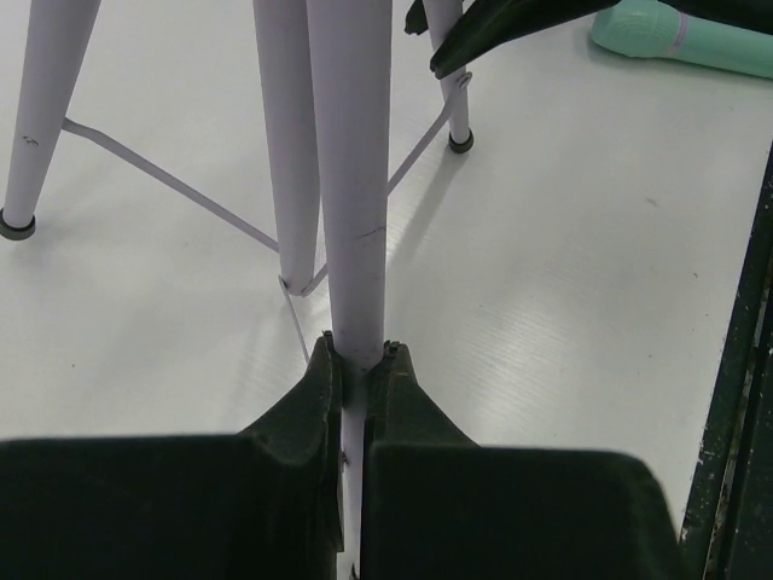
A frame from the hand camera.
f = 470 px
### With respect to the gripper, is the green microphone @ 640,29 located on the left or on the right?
Right.

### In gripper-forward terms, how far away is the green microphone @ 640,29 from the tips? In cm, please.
34.9cm.

